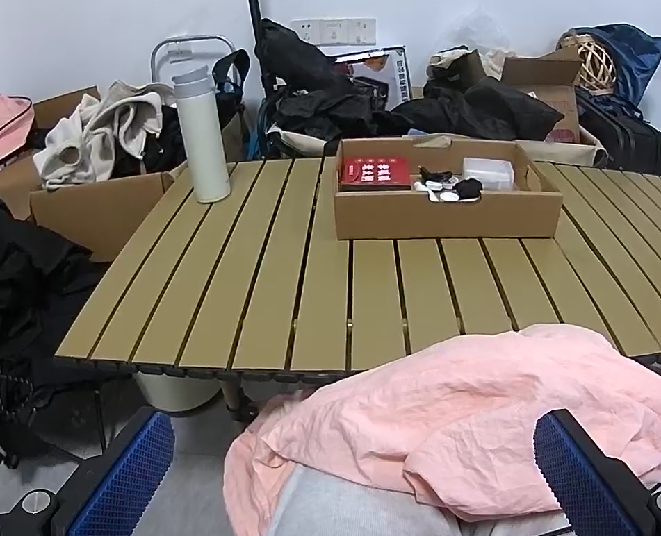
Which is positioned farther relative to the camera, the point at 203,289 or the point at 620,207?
the point at 620,207

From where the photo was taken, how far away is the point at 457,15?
42.67 inches

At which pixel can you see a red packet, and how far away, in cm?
(374, 173), 66.1 cm

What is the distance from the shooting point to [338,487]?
0.293 metres

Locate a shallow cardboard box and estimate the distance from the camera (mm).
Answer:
[446, 214], 541 mm

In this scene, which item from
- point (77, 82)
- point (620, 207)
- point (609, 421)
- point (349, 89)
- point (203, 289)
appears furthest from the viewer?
point (77, 82)

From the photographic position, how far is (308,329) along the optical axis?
443 millimetres

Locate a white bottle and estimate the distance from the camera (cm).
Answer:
(203, 138), 63.3 cm

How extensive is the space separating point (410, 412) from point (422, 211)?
0.312 metres

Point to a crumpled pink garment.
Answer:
(488, 409)

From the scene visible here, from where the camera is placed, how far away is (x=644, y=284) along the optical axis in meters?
0.461

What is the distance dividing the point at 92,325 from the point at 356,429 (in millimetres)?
354

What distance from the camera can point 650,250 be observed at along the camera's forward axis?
0.520 meters

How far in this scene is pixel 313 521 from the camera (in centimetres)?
27.2

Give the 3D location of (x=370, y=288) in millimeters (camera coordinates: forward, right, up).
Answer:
(490, 45, -23)

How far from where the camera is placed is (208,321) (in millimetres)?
461

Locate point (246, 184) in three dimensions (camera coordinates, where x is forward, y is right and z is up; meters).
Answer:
(0.747, -0.150, 0.150)

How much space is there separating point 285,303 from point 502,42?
1103 millimetres

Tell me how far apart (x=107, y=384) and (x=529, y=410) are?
3.306 ft

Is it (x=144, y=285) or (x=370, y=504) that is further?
(x=144, y=285)

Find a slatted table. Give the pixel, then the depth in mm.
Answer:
(272, 277), 518 mm

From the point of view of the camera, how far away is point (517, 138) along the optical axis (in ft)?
2.649
